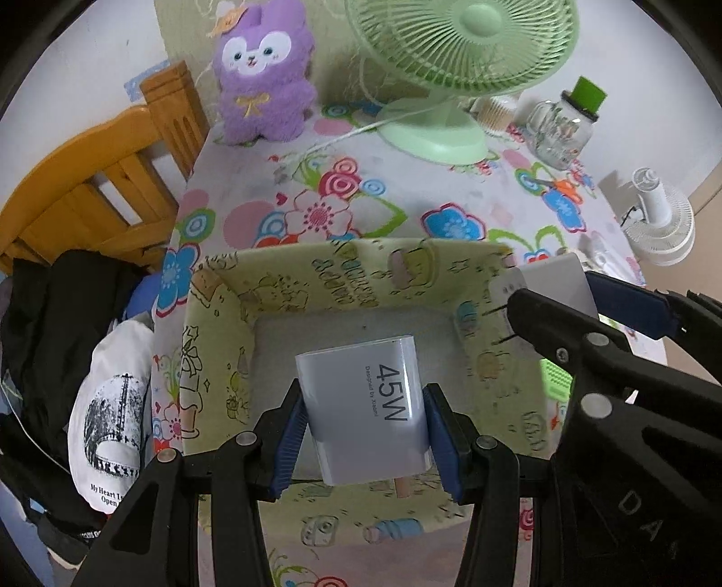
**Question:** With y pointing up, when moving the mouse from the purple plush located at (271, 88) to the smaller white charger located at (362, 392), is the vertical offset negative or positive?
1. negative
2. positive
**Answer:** 1. negative

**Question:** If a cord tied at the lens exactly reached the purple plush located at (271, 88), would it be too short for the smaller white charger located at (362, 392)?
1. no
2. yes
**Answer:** 1. no

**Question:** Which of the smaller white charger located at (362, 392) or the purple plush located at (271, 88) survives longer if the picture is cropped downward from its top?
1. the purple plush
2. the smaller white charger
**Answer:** 2. the smaller white charger

